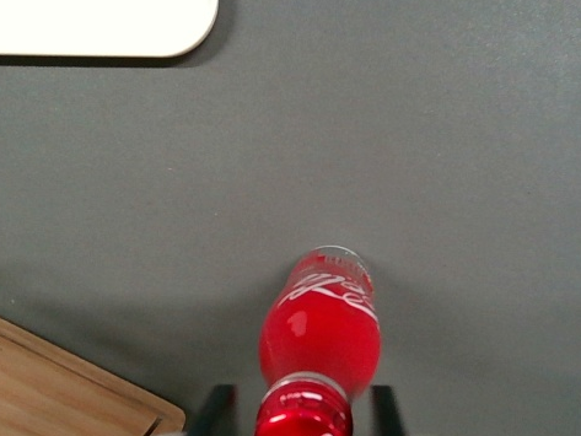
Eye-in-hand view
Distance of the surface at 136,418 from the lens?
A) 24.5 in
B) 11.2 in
B

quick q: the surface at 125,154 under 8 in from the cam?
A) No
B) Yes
A

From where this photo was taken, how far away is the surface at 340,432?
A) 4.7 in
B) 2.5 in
A

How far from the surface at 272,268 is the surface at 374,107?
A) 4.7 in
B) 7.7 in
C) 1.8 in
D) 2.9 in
A

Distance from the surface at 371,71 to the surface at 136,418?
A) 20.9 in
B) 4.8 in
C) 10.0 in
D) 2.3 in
C

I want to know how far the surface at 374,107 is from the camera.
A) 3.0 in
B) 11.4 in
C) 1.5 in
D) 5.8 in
B

